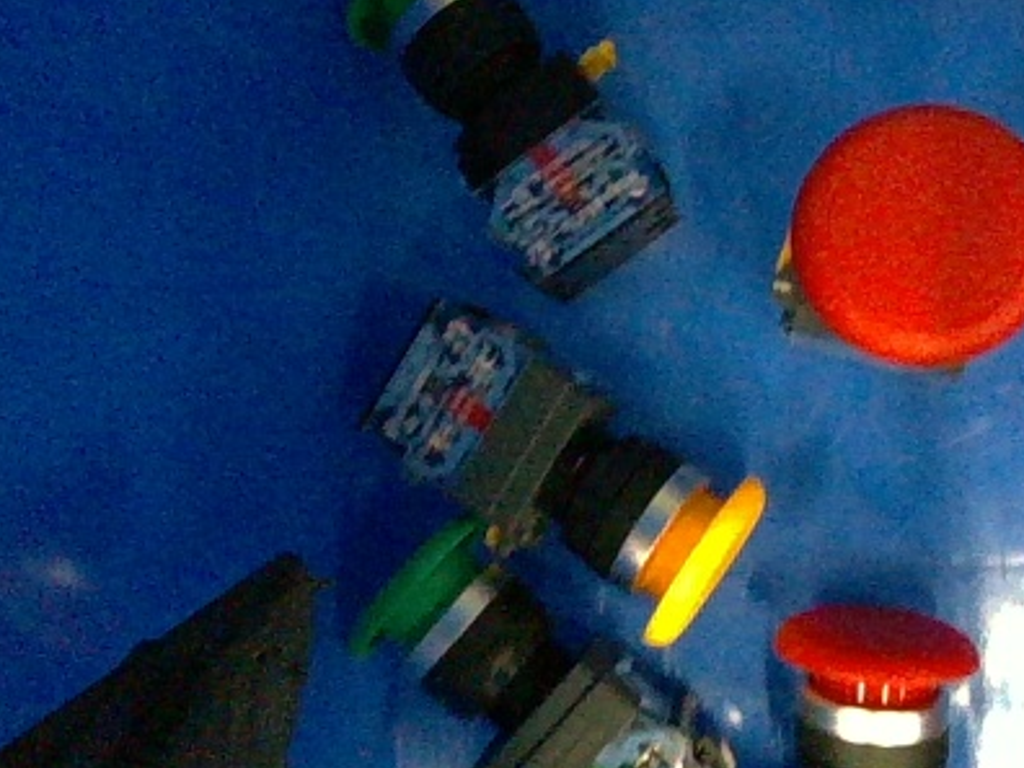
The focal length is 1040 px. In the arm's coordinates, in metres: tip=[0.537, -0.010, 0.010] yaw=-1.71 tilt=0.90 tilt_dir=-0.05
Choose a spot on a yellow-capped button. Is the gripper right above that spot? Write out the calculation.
Yellow-capped button: pixel (704, 559)
Spot straight below the gripper: (737, 691)
Error right in the image ≈ -0.006 m
Error up in the image ≈ 0.020 m
Image right, in the arm's axes = (cos(yaw), sin(yaw)) = (cos(-1.71), sin(-1.71)) = (-0.139, -0.990)
Image up, in the arm's axes = (-sin(yaw), cos(yaw)) = (0.990, -0.139)
Move = error right · image right + error up · image up = -0.006 · (-0.139, -0.990) + 0.020 · (0.990, -0.139) = (0.021, 0.003) m
New position = tip + move = (0.537, -0.010) + (0.021, 0.003) = (0.558, -0.007) m
Length of the move = √(0.021² + 0.003²) = 0.021 m
Lined up (within 0.02 m)? 0.021 ≥ 0.02, so no
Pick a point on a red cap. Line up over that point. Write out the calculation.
Red cap: pixel (924, 239)
Spot straight below the gripper: (737, 691)
Error right in the image ≈ 0.027 m
Error up in the image ≈ 0.052 m
Image right, in the arm's axes = (cos(yaw), sin(yaw)) = (cos(-1.71), sin(-1.71)) = (-0.139, -0.990)
Image up, in the arm's axes = (-sin(yaw), cos(yaw)) = (0.990, -0.139)
Move = error right · image right + error up · image up = 0.027 · (-0.139, -0.990) + 0.052 · (0.990, -0.139) = (0.048, -0.034) m
New position = tip + move = (0.537, -0.010) + (0.048, -0.034) = (0.585, -0.044) m
Length of the move = √(0.048² + (-0.034)²) = 0.059 m
Lined up to begin with (within 0.02 m)? 0.059 ≥ 0.02, so no
